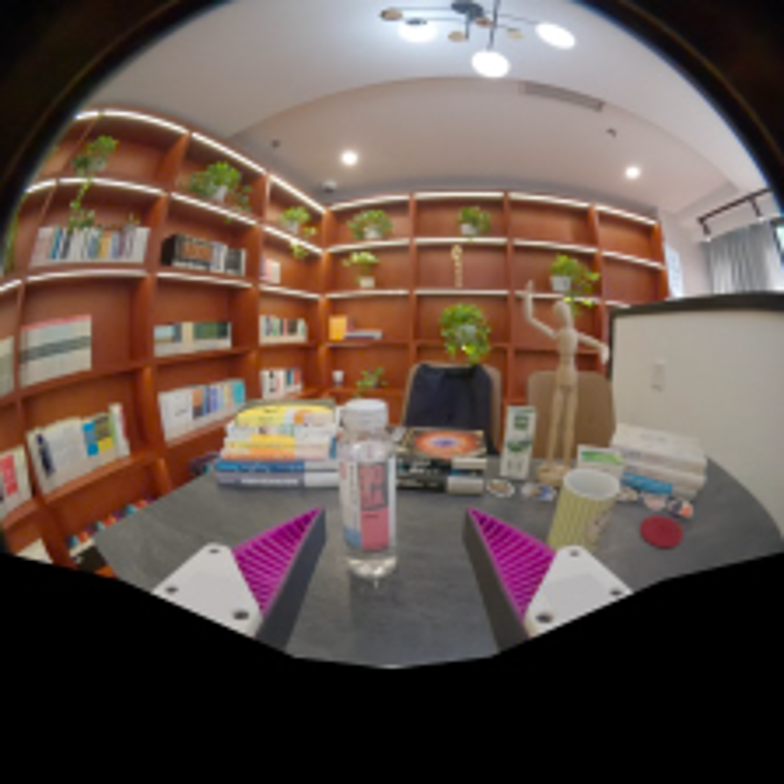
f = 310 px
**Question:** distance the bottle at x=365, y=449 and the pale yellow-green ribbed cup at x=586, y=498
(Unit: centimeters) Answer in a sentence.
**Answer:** A straight line from the bottle at x=365, y=449 to the pale yellow-green ribbed cup at x=586, y=498 would be 24.1 centimeters long.

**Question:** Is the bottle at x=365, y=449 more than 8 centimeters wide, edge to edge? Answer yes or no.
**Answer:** No.

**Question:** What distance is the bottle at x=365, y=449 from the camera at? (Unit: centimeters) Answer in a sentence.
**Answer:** The bottle at x=365, y=449 has a depth from the camera of 25.6 centimeters.

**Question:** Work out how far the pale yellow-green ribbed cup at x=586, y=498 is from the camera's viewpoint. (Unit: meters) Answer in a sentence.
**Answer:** The pale yellow-green ribbed cup at x=586, y=498 has a depth from the camera of 0.266 meters.

